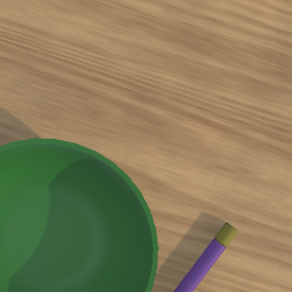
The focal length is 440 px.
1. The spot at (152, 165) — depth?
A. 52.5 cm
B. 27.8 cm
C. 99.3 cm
B
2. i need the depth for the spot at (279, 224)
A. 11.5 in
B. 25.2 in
A
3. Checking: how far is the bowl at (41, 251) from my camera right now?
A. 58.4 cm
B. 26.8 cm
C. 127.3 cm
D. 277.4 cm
B
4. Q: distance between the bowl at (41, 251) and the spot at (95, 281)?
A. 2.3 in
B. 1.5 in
B
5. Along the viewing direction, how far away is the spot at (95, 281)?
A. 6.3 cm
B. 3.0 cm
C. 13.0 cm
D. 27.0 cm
D
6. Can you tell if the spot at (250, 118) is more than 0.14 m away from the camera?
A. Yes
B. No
A
